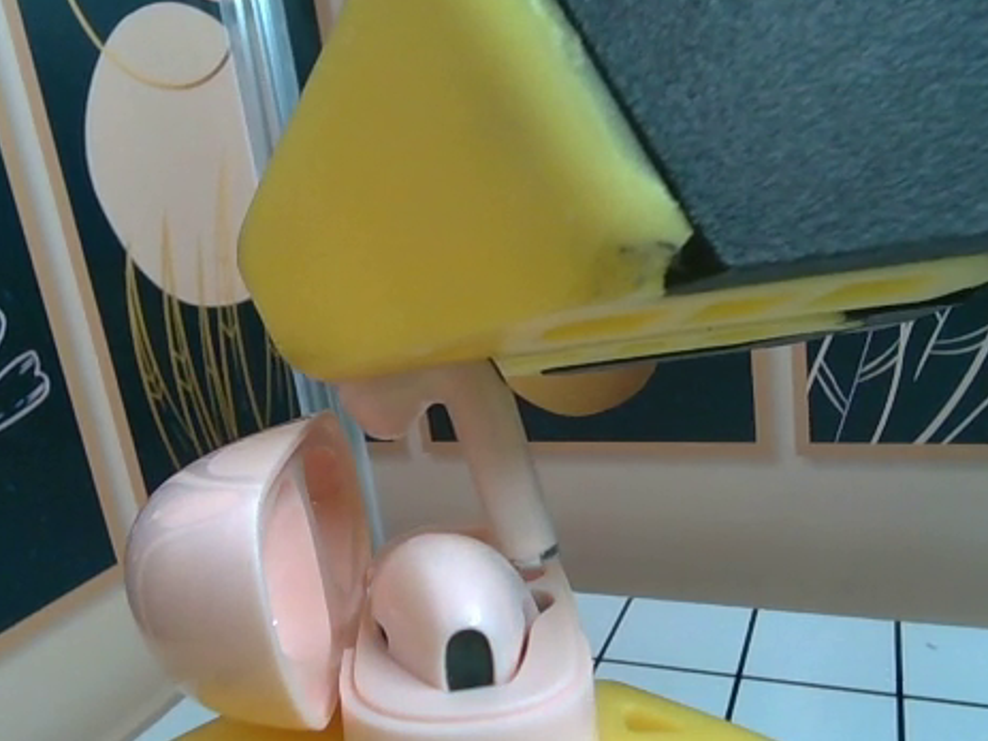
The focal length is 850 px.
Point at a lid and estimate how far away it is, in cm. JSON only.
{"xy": [250, 547], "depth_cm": 6.6}
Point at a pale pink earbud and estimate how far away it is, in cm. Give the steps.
Location: (455, 609)
Edge pixels: (369, 599), (527, 623)
Size in the image = √((527 - 369)² + (623 - 599)²) = 160 px
Physical size ≈ 1.3 cm
Depth = focal length · physical size / size in the image = 850 · 1.3 / 160 = 6.9 cm
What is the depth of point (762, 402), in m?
0.687
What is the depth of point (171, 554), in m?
0.068
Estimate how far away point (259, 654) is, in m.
0.066
